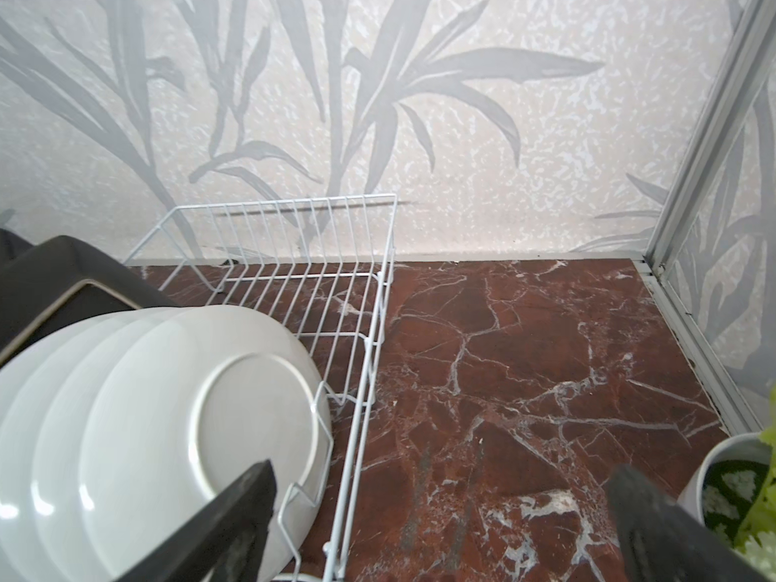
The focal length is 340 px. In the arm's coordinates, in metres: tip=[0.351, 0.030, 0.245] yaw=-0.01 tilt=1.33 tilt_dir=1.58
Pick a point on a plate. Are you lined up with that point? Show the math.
Plate: at (55, 490)
Going straight down, the gripper lands: below the picture
Offset right in the picture ≈ -0.201 m
Offset up in the picture ≈ 0.030 m
Picture right, in the arm's axes = (cos(yaw), sin(yaw)) = (cos(-0.01), sin(-0.01)) = (1.000, -0.010)
Picture up, in the arm's axes = (-sin(yaw), cos(yaw)) = (0.010, 1.000)
Move = offset right · picture right + offset up · picture up = -0.201 · (1.000, -0.010) + 0.030 · (0.010, 1.000) = (-0.201, 0.032) m
New position = tip + move = (0.351, 0.030) + (-0.201, 0.032) = (0.150, 0.062) m
Length of the move = √((-0.201)² + 0.032²) = 0.204 m
Lined up (within 0.02 m)? 0.204 ≥ 0.02, so no
